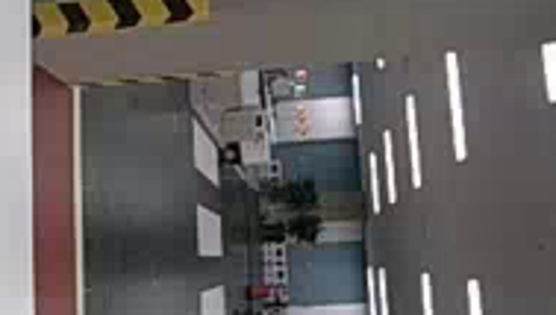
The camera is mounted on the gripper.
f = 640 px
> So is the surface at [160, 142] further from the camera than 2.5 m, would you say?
Yep
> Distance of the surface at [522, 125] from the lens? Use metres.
4.85
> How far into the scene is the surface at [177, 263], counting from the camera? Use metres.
5.48
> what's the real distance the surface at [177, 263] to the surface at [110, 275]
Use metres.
1.98
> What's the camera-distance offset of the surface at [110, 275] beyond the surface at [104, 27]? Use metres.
1.24
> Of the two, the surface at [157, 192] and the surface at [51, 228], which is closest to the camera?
surface at [51, 228]
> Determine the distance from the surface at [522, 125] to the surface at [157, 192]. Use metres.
2.72
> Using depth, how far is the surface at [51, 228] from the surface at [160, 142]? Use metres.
2.41
